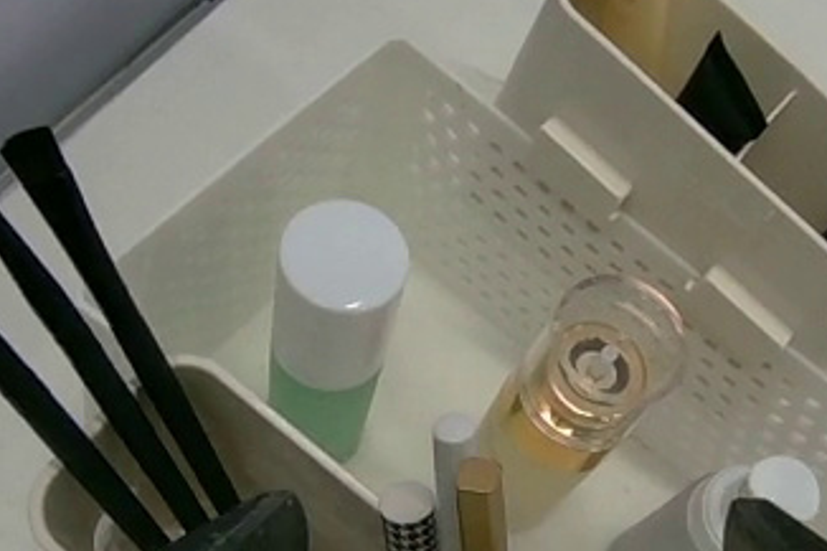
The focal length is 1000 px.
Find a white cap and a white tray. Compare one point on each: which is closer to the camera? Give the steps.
White cap: at (343, 255), depth ≈ 22.2 cm
White tray: at (399, 140), depth ≈ 30.0 cm
Depths: 22.2 < 30.0
Answer: white cap
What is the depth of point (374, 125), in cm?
29.4
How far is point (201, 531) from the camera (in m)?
0.13
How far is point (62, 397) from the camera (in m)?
0.31
